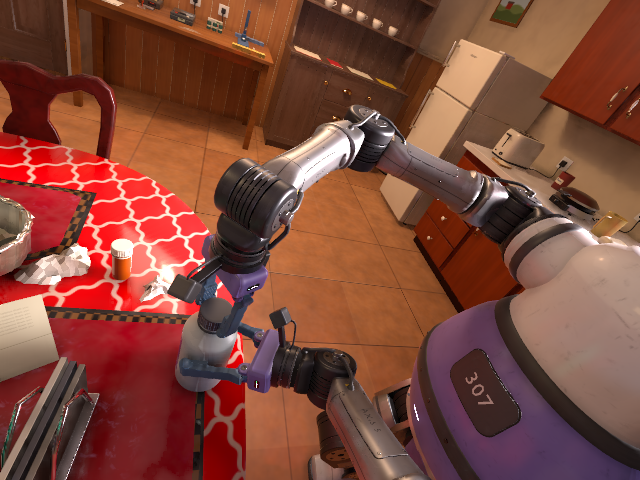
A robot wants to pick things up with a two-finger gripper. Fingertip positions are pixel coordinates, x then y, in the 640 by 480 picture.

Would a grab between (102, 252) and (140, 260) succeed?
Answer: Yes

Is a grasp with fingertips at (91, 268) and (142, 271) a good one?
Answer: No

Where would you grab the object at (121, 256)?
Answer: [[104, 256], [138, 256]]

